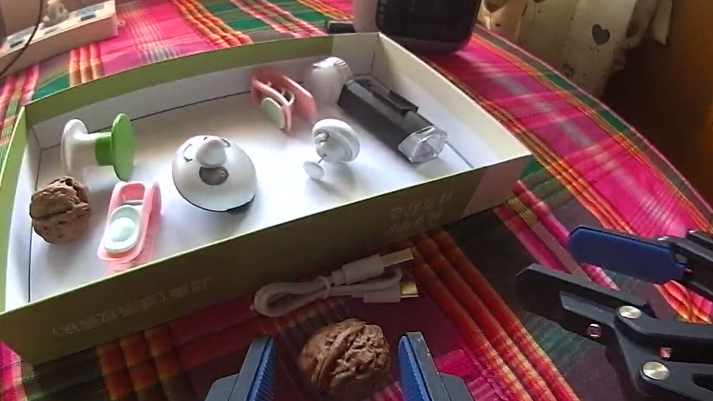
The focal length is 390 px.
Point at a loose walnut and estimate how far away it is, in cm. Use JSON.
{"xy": [343, 363], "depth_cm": 11.0}
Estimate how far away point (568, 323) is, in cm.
11.2
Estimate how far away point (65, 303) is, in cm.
9.7
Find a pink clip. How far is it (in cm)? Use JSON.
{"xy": [130, 230], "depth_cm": 12.7}
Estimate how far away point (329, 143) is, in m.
0.18
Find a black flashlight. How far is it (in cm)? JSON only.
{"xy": [389, 120], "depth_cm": 20.0}
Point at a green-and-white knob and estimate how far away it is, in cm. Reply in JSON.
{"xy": [98, 142], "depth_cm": 15.3}
